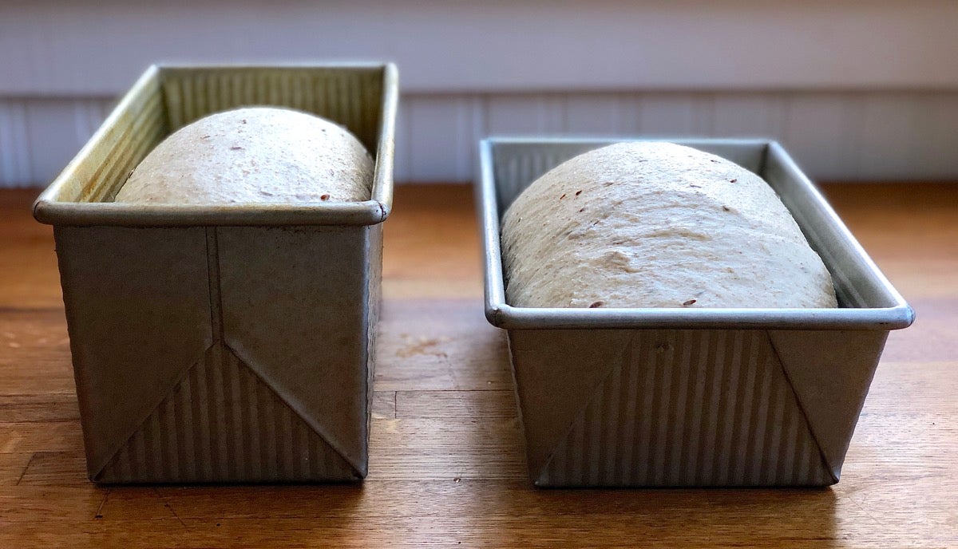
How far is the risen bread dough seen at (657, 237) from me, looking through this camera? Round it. The camera is 51 cm from the risen bread dough seen at (657, 237).
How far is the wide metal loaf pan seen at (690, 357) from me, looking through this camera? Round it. The camera is 47 cm from the wide metal loaf pan seen at (690, 357).
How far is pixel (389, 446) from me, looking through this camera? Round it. The camera is 54 cm from pixel (389, 446).
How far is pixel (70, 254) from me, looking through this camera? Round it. The camera is 46 cm from pixel (70, 254).
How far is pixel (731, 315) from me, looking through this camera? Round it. The camera is 46 cm from pixel (731, 315).
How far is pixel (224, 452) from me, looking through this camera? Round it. The camera is 50 cm from pixel (224, 452).
